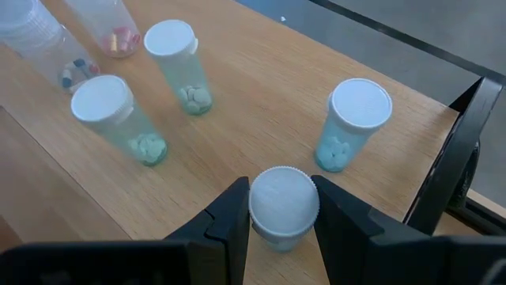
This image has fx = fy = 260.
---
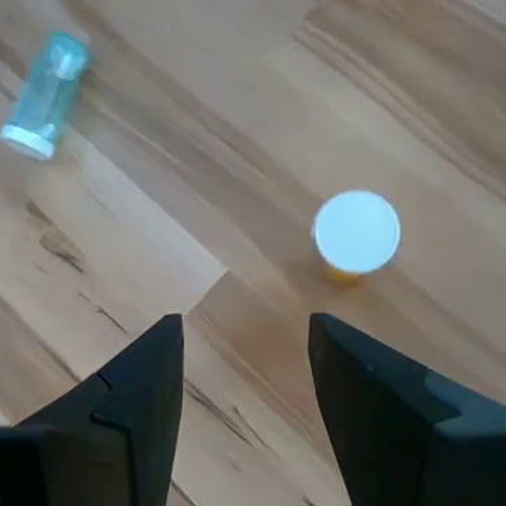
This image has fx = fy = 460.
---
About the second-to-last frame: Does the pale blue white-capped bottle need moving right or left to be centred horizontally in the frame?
Left
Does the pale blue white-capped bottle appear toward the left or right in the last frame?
Left
